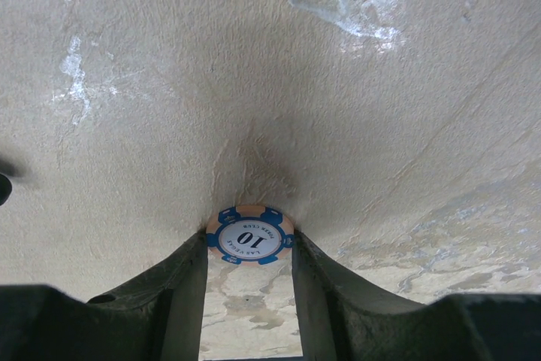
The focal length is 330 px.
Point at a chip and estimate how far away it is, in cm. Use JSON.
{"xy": [249, 229], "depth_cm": 13.9}
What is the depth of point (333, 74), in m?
0.097
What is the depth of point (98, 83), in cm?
9.9
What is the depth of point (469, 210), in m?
0.138
